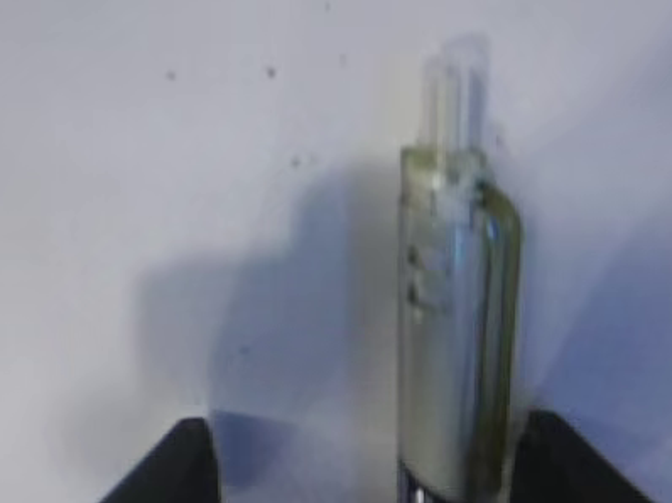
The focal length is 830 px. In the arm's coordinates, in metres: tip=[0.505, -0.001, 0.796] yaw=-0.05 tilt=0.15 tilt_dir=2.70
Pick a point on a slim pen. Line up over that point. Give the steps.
Slim pen: at (453, 400)
Going straight down, the gripper lands at: (361, 434)
Gap right in the image ≈ 0.013 m
Gap up in the image ≈ 0.011 m
Image right, in the arm's axes = (cos(yaw), sin(yaw)) = (cos(-0.05), sin(-0.05)) = (0.999, -0.050)
Image up, in the arm's axes = (-sin(yaw), cos(yaw)) = (0.050, 0.999)
Move = gap right × image right + gap up × image up = 0.013 × (0.999, -0.050) + 0.011 × (0.050, 0.999) = (0.014, 0.010) m
Goal = tip + move = (0.505, -0.001) + (0.014, 0.010) = (0.519, 0.009) m
Distance to move = √(0.014² + 0.010²) = 0.017 m
Lined up before moving (within 0.02 m)? 0.017 < 0.02, so yes
